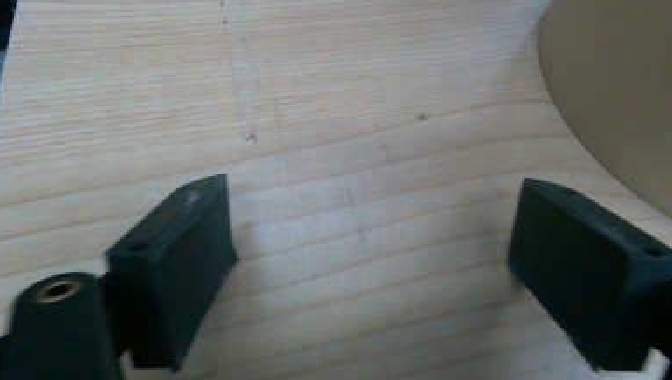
From where this photo was taken, how far away is the spot at [430, 305]? In millimetres, please. Answer in a sentence. From where the picture was taken, the spot at [430, 305] is about 98 mm away.
How much distance lies between the filled tub seen at [630, 91] and the spot at [381, 298], point to point? In millimetres, please. Answer in a sentence. The filled tub seen at [630, 91] and the spot at [381, 298] sit about 87 mm from each other.
how far away is the spot at [430, 305] from the spot at [37, 114]
In millimetres, please. Answer in a sentence. The real-world distance between the spot at [37, 114] and the spot at [430, 305] is approximately 138 mm.
is the spot at [538, 321] closer than 200 mm to the camera
True or false? True
Compute the depth of the filled tub seen at [630, 91] in camera coordinates. In millimetres, please. Answer in a sentence. The filled tub seen at [630, 91] is at a depth of 100 mm.
The spot at [37, 114] further away than the spot at [386, 339]? True or false? True
If you measured straight from the spot at [386, 339] to the spot at [334, 241] with a ruler, what would you get? In millimetres, please. Answer in a sentence. distance from the spot at [386, 339] to the spot at [334, 241] is roughly 29 mm
What's the camera depth reading for the spot at [526, 95]? In millimetres, please. Answer in a sentence. From the viewpoint of this photo, the spot at [526, 95] is 129 mm away.
